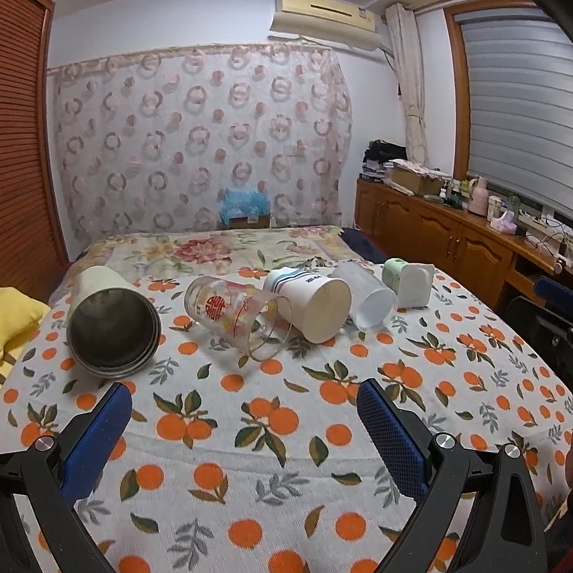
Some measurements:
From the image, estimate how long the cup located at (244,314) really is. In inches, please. It's about 4.7 in long.
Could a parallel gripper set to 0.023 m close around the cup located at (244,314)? no
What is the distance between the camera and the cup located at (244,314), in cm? The cup located at (244,314) sits about 24.5 cm away.
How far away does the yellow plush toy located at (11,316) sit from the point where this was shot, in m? Its depth is about 0.409 m.
